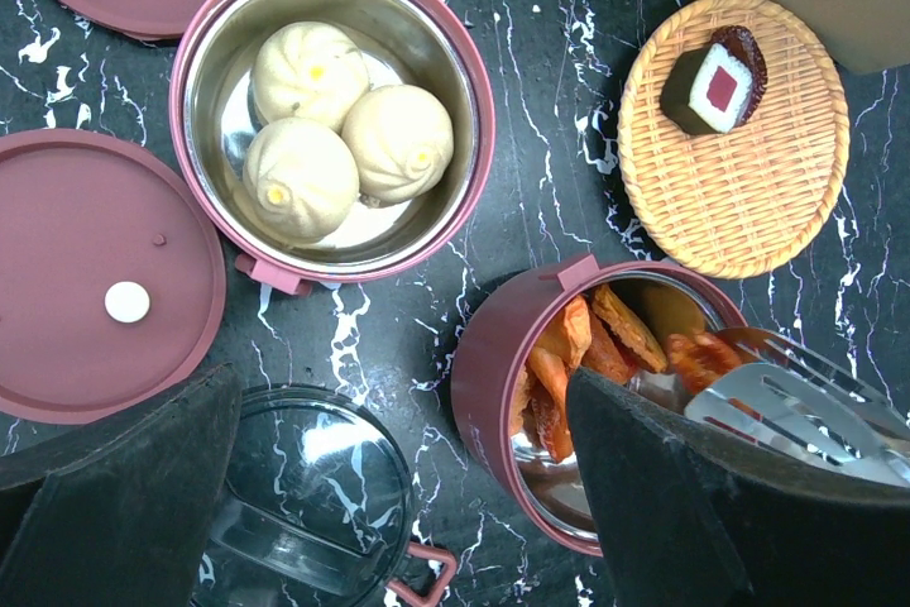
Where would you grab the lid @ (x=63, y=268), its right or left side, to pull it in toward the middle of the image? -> right
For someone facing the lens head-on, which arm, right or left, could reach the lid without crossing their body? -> right
